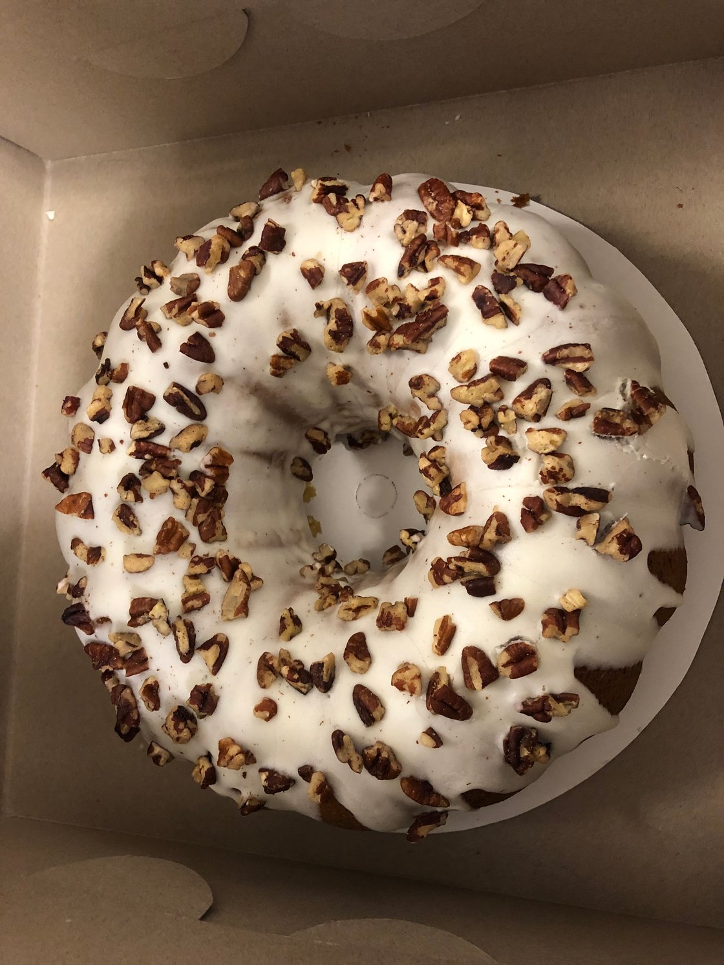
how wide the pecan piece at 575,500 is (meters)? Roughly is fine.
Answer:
Looks like 0.01 m.
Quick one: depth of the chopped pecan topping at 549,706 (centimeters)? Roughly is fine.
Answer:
That's 50 cm.
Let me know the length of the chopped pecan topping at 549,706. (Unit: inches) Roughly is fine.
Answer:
About 1 in, I think.
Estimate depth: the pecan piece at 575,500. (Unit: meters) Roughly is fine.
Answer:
The camera is 0.49 m from the pecan piece at 575,500.
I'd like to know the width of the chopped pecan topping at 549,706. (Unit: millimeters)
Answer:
The chopped pecan topping at 549,706: about 10 mm.
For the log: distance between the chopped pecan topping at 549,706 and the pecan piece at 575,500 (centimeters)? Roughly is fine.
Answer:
I get 8 cm.
